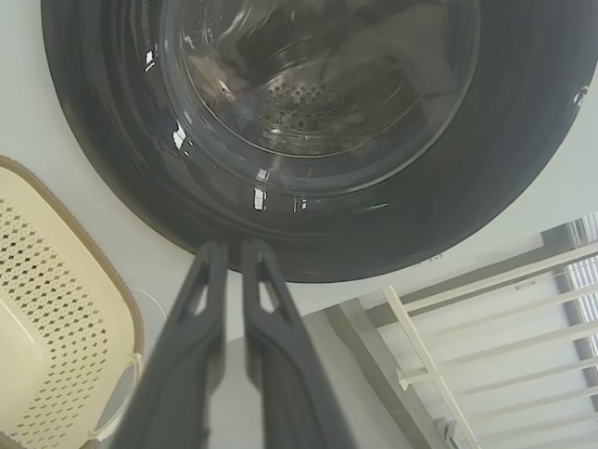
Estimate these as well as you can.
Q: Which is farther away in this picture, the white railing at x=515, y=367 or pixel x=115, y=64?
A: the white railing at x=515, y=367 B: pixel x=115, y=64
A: A
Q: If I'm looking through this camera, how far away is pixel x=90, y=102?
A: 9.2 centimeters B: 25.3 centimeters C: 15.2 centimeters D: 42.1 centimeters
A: D
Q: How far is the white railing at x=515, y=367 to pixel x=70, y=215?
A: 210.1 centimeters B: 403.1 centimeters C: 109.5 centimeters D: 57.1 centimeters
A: A
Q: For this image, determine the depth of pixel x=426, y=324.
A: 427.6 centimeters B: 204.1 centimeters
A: B
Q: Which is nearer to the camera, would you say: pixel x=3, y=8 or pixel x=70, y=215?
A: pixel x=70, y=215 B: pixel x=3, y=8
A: B
